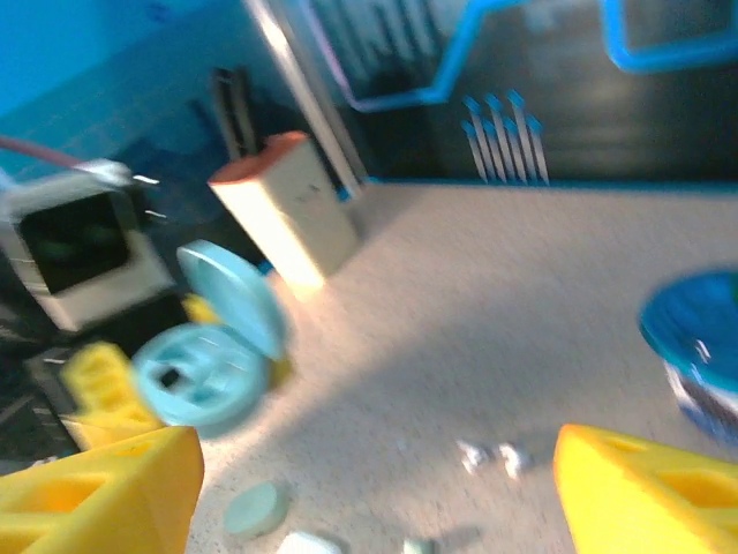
The spot at pixel (172, 405) has a depth from the camera of 0.15 metres.
The depth of the spot at pixel (540, 383) is 0.42 metres.
Given the spot at pixel (361, 141) and the spot at pixel (374, 274), the farther one from the lens is the spot at pixel (361, 141).
Along the camera's viewing axis, the spot at pixel (575, 38) is 0.52 metres out.
The picture puts the spot at pixel (519, 523) at a depth of 0.34 metres.
